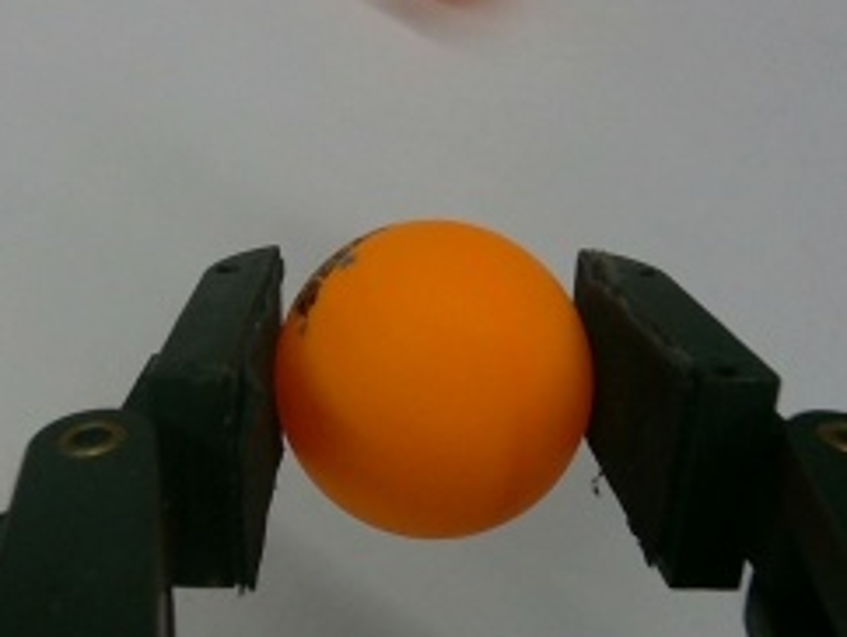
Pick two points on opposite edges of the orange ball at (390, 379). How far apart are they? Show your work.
Physical size ≈ 3.4 cm
Opposite edges: (278, 379), (589, 379)
Apparent size = 589 - 278 = 311 px
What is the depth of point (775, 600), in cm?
6.8
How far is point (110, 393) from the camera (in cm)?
17.5
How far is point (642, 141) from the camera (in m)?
0.227
